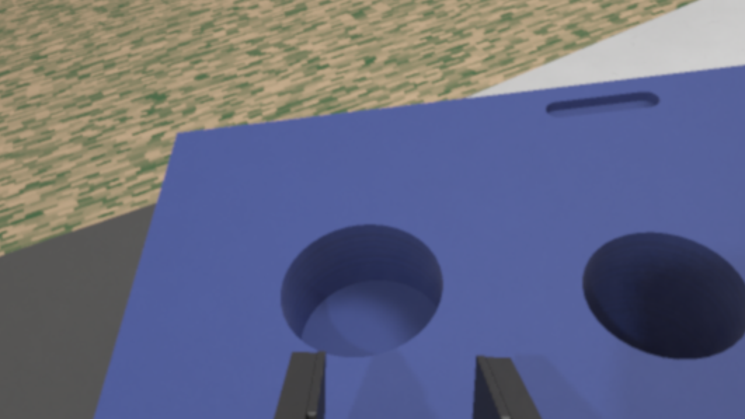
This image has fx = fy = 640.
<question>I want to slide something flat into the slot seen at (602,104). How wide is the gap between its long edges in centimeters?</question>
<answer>0.7</answer>
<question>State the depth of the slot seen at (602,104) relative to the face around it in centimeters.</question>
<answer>0.3</answer>
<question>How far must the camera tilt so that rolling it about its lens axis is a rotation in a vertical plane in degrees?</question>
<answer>46</answer>
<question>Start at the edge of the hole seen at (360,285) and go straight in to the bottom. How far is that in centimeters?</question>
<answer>2.3</answer>
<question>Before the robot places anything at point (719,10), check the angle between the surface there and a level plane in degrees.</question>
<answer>0</answer>
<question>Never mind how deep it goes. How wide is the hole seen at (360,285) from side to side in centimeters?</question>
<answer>3.8</answer>
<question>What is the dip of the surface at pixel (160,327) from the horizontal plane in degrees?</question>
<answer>0</answer>
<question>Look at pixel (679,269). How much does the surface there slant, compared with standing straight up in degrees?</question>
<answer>0</answer>
